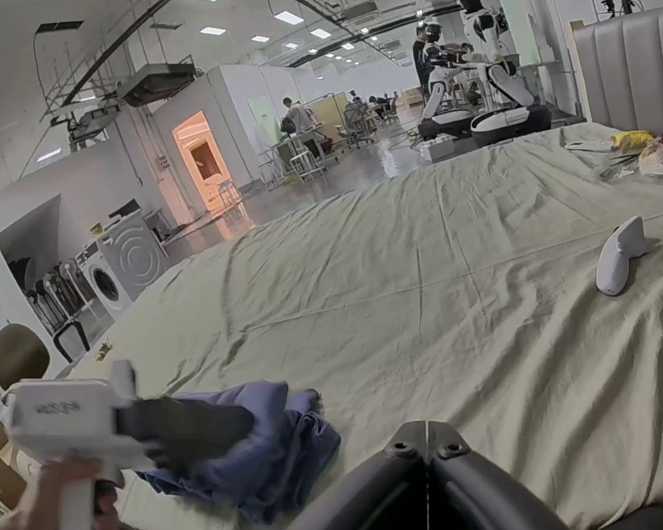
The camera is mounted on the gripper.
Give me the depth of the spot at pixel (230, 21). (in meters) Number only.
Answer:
6.319
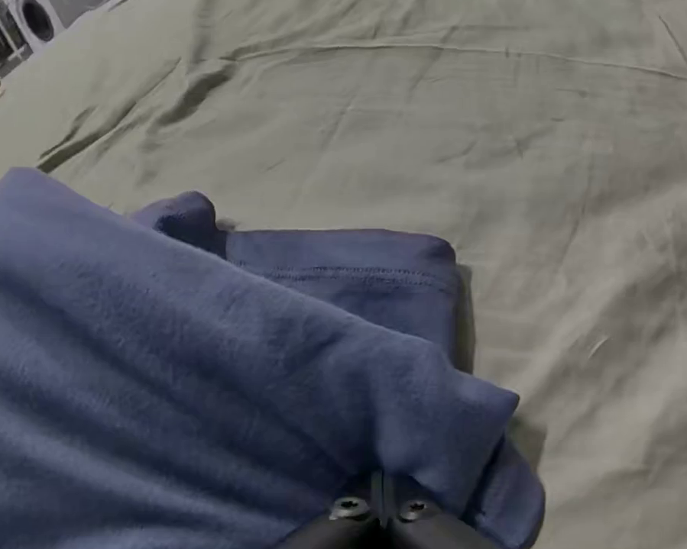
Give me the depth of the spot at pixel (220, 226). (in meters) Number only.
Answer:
0.186
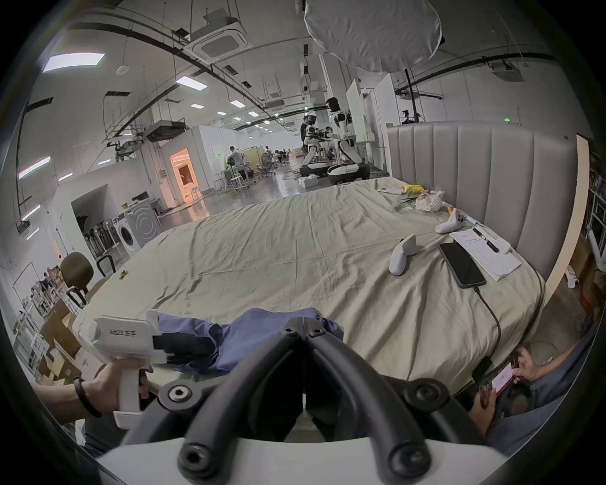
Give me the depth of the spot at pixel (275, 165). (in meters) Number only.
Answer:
6.612
